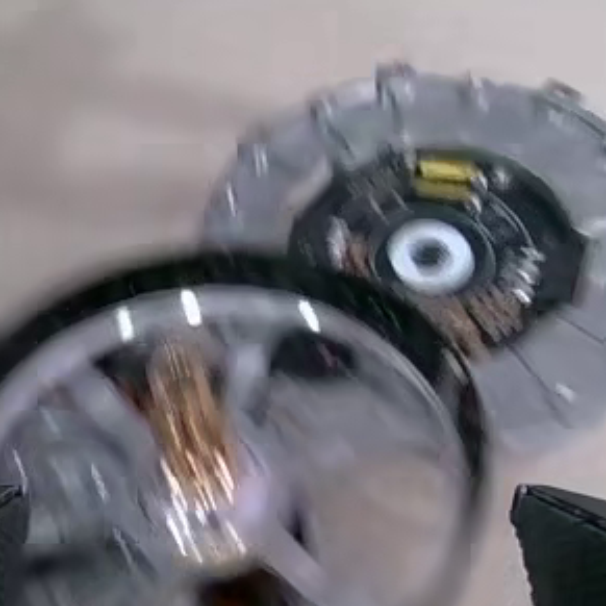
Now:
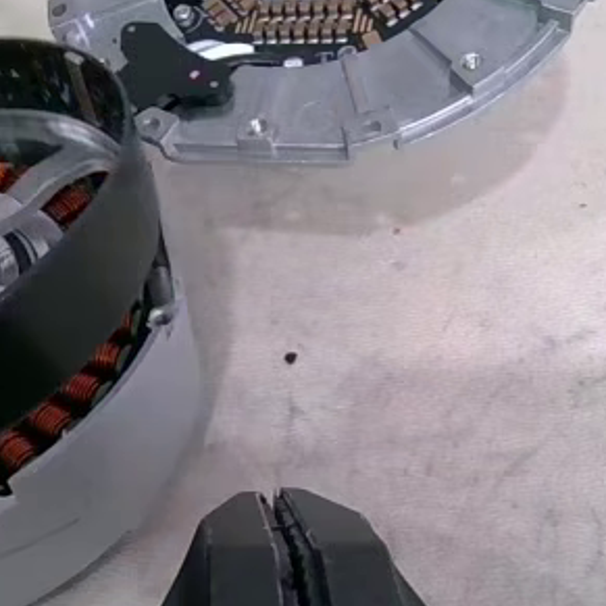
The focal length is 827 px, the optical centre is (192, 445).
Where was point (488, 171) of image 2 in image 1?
[552, 471]
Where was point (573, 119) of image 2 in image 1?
out of view
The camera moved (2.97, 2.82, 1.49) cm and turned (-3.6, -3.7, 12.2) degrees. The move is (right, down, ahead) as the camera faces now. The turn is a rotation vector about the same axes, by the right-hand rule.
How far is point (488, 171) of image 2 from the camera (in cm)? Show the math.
Match in image 1: (552, 471)
Lens distortion: small
Corrected for the turn = (552, 471) rotated by (3.6, 3.7, -12.2) degrees = (610, 334)
Parallax in y = 334 - 171 = 163 px
Pixels from centre = 334 - 445 = -111 px
Depth = (focal length * move down - pixels from centre * move ahead) / parallax = (827 * 2.82 - (-111) * 1.49) / 163 = (2332.14 - (-165.39)) / 163 = 2497.53 / 163 = 15.3 cm
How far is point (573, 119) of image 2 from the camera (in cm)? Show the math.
Match in image 1: out of view, so can't triangulate
Estimated depth: about 15.6 cm
